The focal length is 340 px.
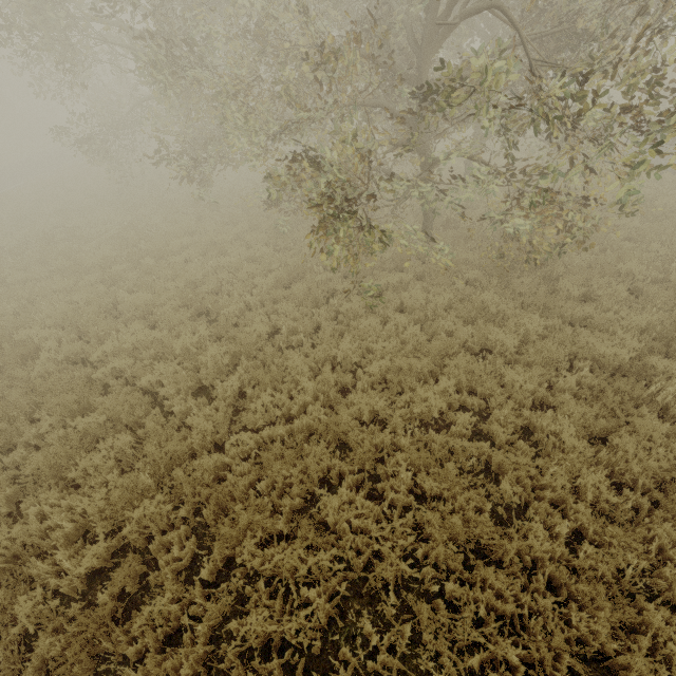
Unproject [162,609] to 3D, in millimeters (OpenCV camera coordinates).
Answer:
(-2071, 3203, 3980)

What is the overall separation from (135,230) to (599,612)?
54.1 feet

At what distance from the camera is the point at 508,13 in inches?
210

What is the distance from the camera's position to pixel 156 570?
462 centimetres

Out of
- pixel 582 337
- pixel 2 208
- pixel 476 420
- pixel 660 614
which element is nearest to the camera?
pixel 660 614

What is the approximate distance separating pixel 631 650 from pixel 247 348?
7114 millimetres

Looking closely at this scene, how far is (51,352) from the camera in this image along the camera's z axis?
7.88 metres

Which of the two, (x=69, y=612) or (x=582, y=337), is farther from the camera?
(x=582, y=337)

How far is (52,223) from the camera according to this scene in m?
15.5

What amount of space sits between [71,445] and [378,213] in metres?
11.1

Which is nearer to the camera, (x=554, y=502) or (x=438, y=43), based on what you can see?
(x=554, y=502)

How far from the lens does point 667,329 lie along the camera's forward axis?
6621mm

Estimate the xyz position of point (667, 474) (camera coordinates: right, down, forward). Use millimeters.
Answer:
(4506, 1873, 4629)

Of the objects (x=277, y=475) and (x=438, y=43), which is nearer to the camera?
(x=277, y=475)

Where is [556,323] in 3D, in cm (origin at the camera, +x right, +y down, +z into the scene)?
(458, -30, 710)

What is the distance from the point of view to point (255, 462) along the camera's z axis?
5695 millimetres

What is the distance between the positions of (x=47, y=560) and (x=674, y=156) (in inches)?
415

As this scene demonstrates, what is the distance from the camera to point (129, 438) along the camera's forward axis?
5.60m

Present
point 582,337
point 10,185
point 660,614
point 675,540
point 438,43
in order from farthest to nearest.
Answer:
point 10,185 > point 438,43 > point 582,337 > point 675,540 > point 660,614

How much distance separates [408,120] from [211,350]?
23.4 feet

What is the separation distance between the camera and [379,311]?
816 cm
